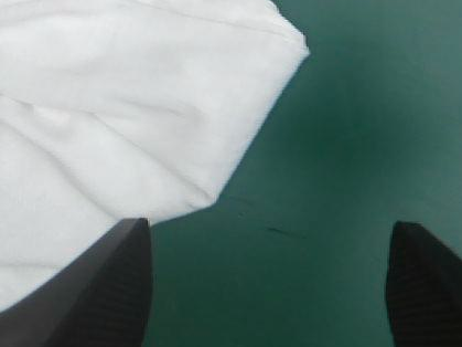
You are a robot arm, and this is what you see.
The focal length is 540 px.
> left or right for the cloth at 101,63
Left, judging by the image.
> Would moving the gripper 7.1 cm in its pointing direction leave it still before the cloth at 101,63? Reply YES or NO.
YES
